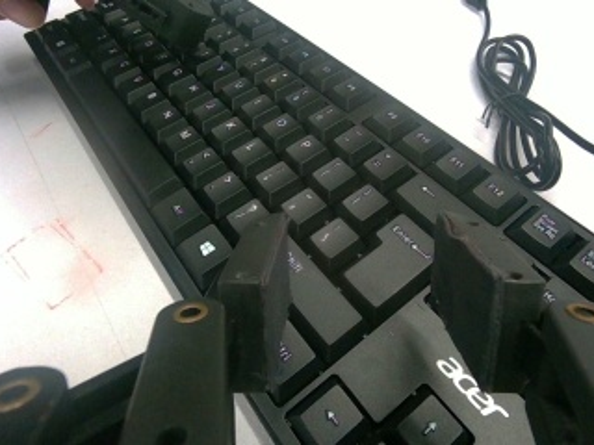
faint red square (x, y):
(52, 266)
real distance the surface at (320, 147) to the surface at (567, 329) (cm):
12.7
estimated depth of the surface at (153, 266) (cm):
17.0
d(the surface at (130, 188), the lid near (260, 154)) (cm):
lid not visible
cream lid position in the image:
not in view
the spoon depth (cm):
not visible
Enter key pixel:
(392, 254)
